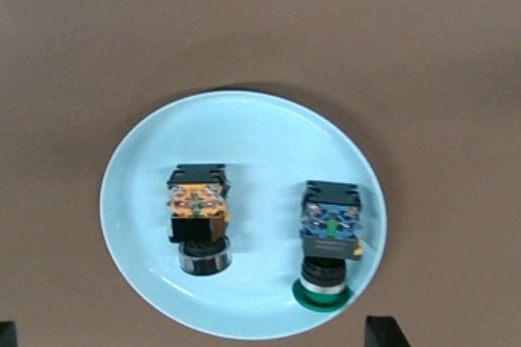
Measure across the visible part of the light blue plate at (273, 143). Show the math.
Actual span ≈ 18.3 cm
Edges: (115, 151), (370, 279)
Span in the image = sqrt((370 - 115)^2 + (279 - 151)^2) = 285 px
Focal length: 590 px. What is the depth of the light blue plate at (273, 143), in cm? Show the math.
Distance = focal length * actual span / span in the image = 590 * 18.3 / 285 = 37.9 cm
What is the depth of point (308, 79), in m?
0.357
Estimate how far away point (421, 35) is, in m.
0.339
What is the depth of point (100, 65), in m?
0.372
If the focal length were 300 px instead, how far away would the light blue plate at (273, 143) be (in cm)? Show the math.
Distance = focal length * actual span / span in the image = 300 * 18.3 / 285 = 19.3 cm
